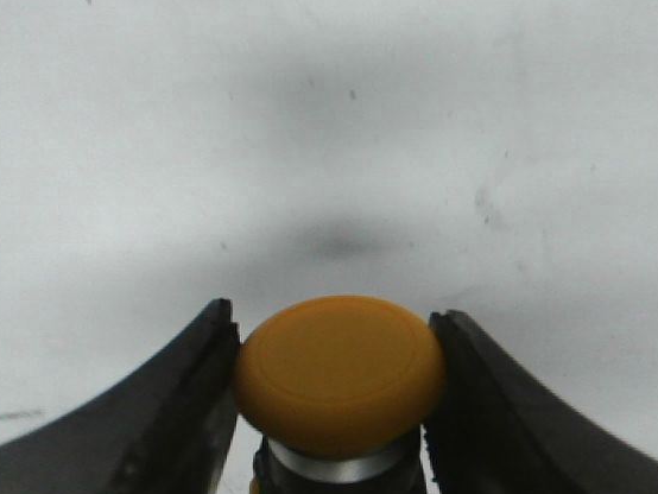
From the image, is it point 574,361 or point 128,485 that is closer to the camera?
point 128,485

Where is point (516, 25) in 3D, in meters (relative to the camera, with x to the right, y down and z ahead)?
(0.059, -0.070, 0.181)

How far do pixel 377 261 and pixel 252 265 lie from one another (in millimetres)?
42

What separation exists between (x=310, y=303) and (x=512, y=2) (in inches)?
4.81

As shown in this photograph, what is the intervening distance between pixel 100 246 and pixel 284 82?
81 mm

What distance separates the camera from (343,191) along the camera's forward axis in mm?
193

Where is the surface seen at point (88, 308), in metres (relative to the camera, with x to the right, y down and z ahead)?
(-0.080, 0.020, 0.200)

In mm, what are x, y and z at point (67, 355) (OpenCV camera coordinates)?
(-88, 37, 203)

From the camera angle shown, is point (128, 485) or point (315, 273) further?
point (315, 273)

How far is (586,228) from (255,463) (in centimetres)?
13.9

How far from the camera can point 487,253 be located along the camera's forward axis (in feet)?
0.648

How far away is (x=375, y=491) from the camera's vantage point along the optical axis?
9.8cm

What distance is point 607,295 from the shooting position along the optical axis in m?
0.201

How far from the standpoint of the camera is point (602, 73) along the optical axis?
18.5cm

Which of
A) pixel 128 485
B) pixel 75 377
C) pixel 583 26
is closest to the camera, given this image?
pixel 128 485

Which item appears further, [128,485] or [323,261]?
[323,261]

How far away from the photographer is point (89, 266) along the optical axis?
197mm

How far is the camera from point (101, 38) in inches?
7.15

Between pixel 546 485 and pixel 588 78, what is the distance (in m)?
0.153

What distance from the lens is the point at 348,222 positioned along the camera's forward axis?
7.68 inches

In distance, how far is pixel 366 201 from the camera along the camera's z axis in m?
0.194

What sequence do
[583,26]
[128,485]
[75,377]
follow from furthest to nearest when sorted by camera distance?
1. [75,377]
2. [583,26]
3. [128,485]

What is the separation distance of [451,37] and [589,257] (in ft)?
0.287
